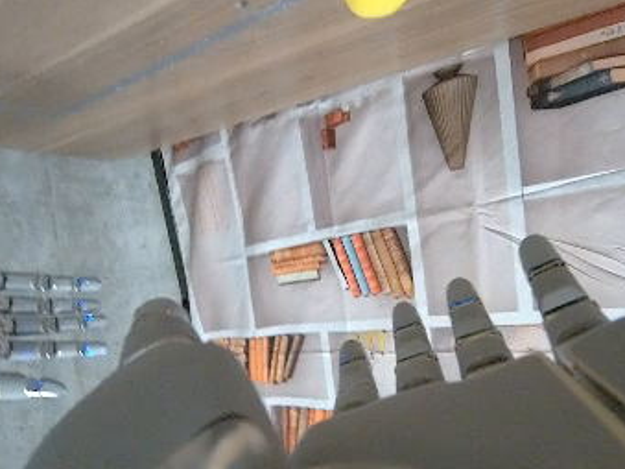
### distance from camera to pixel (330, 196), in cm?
Estimated at 72.3 centimeters.

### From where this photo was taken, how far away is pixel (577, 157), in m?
It's 0.514 meters away.

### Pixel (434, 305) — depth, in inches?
The depth is 24.6 inches.

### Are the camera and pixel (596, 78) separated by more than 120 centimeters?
no

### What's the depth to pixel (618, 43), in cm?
The camera is 49.6 centimeters from pixel (618, 43).

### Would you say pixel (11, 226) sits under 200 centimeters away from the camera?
yes

